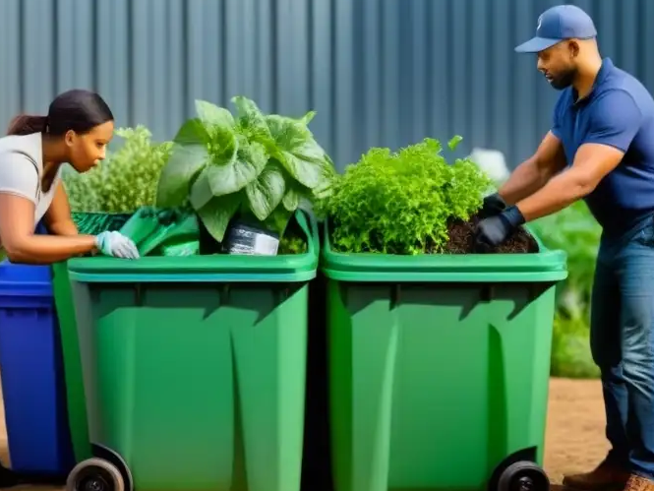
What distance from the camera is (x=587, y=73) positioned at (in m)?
5.40

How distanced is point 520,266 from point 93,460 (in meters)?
1.66

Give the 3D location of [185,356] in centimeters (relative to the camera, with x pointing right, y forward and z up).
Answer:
(-50, 527, -39)

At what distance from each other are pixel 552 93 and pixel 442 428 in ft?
25.7

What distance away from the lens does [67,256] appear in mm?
5098

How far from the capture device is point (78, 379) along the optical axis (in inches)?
220

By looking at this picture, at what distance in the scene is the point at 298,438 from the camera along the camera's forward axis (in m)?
5.41

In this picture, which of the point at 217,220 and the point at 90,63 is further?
the point at 90,63

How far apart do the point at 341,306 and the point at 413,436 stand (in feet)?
1.76

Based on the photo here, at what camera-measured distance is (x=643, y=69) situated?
12.9m

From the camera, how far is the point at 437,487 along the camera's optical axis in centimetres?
541

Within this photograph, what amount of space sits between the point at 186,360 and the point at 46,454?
0.94m

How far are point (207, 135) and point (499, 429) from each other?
150cm

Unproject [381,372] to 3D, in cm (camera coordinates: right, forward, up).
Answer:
(19, 529, -45)

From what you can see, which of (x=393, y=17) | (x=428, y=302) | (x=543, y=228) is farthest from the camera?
(x=393, y=17)

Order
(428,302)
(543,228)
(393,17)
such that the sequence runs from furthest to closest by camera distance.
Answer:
(393,17) → (543,228) → (428,302)

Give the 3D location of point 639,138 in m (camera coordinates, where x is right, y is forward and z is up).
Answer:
(1.11, 5.33, 0.38)

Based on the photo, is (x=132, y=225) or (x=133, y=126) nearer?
(x=132, y=225)

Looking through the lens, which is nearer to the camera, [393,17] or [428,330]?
[428,330]

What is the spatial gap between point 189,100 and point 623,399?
755 centimetres

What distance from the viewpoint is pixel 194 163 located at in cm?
543

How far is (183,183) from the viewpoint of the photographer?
5427mm

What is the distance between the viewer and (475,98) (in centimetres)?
1277
